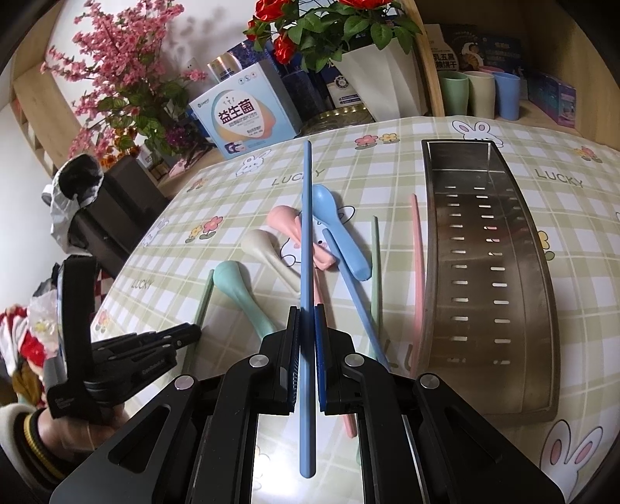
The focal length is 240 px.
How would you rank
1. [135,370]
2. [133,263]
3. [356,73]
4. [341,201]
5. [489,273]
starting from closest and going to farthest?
1. [135,370]
2. [489,273]
3. [341,201]
4. [356,73]
5. [133,263]

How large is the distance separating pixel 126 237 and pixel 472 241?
0.89 metres

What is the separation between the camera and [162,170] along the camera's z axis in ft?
3.55

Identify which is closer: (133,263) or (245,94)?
(133,263)

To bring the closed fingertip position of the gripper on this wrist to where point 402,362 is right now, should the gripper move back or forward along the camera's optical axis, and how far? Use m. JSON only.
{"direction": "forward", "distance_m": 0.019}

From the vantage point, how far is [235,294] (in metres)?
0.25

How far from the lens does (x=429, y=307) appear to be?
0.16 metres

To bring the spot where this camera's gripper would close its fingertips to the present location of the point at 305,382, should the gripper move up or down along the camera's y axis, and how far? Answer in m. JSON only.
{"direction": "down", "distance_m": 0.018}

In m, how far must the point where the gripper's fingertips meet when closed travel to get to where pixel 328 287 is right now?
0.09

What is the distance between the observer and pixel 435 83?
0.29 m

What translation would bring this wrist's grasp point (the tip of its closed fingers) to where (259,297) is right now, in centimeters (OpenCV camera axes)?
(-4.8, 0.4, 11.0)

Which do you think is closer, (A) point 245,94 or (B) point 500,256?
(B) point 500,256

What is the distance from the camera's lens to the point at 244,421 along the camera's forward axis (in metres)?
0.05

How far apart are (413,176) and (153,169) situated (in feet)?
4.31

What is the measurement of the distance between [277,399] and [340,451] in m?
0.11

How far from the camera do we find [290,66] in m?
0.52

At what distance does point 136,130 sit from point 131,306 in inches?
38.80

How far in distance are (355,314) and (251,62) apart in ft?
2.33

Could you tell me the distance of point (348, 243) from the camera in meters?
0.21

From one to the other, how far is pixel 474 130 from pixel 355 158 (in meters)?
0.22

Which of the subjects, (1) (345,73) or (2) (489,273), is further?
(1) (345,73)

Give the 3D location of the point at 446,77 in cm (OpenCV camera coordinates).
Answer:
(27.4, -35.0, 30.6)

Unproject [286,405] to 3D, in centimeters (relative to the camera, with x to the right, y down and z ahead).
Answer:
(-0.6, 4.4, 6.1)

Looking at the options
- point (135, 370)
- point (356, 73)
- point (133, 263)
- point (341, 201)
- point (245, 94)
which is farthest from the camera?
point (245, 94)

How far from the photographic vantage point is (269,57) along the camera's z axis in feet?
1.57

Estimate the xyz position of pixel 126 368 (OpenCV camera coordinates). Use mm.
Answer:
(-122, 75, 115)

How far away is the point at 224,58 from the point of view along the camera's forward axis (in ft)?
1.64
